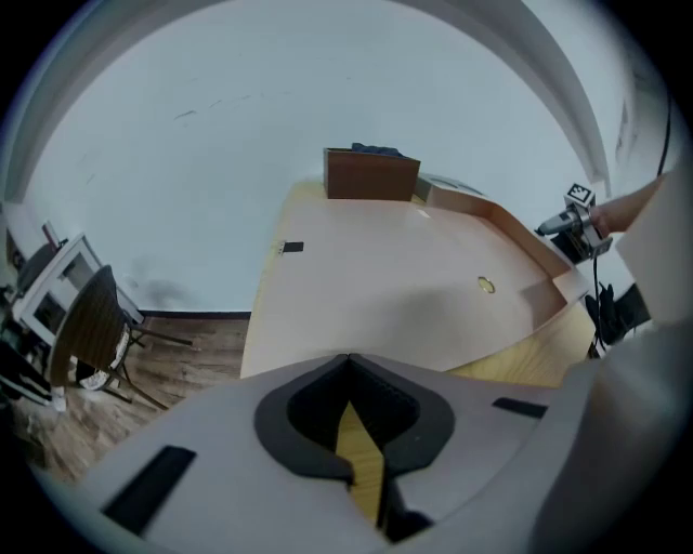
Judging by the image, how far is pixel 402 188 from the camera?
0.340 meters

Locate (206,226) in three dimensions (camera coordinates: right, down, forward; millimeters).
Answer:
(-517, -182, 476)

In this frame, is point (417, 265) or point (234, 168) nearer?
point (417, 265)

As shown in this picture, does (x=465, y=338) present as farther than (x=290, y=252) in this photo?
No

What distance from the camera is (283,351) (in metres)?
0.112

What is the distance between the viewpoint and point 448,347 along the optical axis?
119mm

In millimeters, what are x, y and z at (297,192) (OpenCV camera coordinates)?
(-124, -207, 367)

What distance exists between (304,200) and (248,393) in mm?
344

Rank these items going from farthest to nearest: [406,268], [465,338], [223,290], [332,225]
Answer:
[223,290] > [332,225] > [406,268] > [465,338]

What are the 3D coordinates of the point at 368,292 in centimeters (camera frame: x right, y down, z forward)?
(2.1, 1.6, 15.7)

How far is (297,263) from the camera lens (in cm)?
18.0

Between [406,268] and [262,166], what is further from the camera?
[262,166]

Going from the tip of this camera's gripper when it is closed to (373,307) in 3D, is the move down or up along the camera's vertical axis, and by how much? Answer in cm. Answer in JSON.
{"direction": "up", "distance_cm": 2.5}

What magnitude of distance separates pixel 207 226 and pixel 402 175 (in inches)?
25.75

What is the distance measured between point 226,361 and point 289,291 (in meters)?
1.007

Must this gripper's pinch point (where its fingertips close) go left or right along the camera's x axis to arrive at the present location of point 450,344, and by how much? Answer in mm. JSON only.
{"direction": "right", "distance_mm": 81}

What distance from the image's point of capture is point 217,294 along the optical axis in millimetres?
719

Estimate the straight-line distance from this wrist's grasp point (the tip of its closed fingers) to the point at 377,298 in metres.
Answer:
0.058

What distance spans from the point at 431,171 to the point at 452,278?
0.487 metres

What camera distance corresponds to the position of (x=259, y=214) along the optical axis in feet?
1.621

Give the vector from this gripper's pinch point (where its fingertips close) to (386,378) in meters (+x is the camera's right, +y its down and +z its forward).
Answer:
(0.011, -0.002, -0.036)

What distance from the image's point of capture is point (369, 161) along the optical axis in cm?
29.0

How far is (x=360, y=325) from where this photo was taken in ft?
0.434

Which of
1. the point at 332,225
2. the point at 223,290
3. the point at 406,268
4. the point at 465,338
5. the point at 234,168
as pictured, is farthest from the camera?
the point at 223,290

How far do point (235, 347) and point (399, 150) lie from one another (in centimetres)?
122.6

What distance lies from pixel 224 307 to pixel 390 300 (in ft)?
3.270

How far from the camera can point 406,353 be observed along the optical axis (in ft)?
0.382
